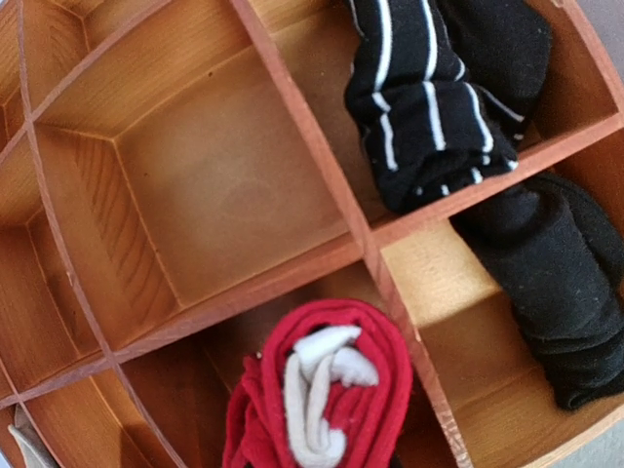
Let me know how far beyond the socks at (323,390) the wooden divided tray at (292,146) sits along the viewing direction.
49 mm.
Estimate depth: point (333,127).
112 mm.
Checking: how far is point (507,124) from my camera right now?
84 mm.
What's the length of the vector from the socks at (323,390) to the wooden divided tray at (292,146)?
84 mm.
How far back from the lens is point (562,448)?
70 mm.
